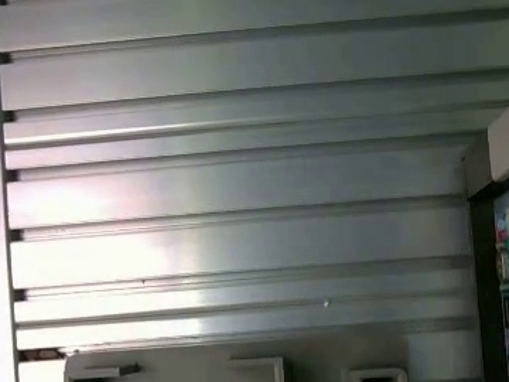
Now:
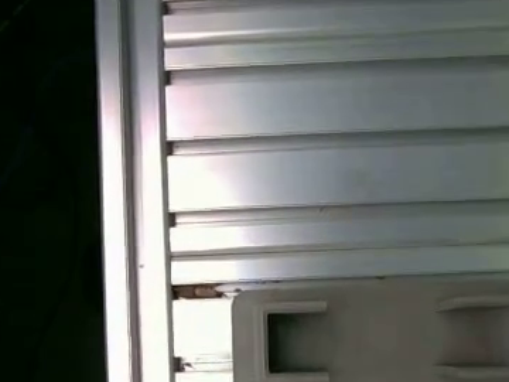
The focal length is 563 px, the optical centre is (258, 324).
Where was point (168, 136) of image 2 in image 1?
[12, 226]
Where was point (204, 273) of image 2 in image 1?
[46, 339]
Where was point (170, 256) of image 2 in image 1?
[16, 326]
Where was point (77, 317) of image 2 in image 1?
hidden
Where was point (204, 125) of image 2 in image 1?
[43, 215]
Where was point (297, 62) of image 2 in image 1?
[118, 159]
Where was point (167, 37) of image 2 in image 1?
[9, 141]
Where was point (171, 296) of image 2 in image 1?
[18, 360]
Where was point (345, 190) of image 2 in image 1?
[160, 265]
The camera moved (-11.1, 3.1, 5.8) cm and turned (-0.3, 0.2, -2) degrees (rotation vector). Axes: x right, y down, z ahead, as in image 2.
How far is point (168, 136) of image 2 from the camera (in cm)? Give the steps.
Same point in image 1: (12, 226)
Lens distortion: small
Without the rotation = (12, 226) rotated by (0.3, -0.2, 2) degrees = (13, 214)
Disparity in x = 13 - 168 = -155 px
Pixels from centre = 13 - 258 = -245 px
Depth = (focal length * move right - pixels from centre * move ahead) / disparity = (563 * (-11.1) - (-245) * 5.8) / (-155) = (-6249.3 - (-1421)) / (-155) = -4828.3 / (-155) = 31.2 cm
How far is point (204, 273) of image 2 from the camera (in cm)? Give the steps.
Same point in image 1: (46, 339)
Lens distortion: small
Without the rotation = (46, 339) rotated by (0.3, -0.2, 2) degrees = (43, 329)
Disparity in x = 43 - 204 = -161 px
Pixels from centre = 43 - 258 = -215 px
Depth = (focal length * move right - pixels from centre * move ahead) / disparity = (563 * (-11.1) - (-215) * 5.8) / (-161) = (-6249.3 - (-1247)) / (-161) = -5002.3 / (-161) = 31.1 cm
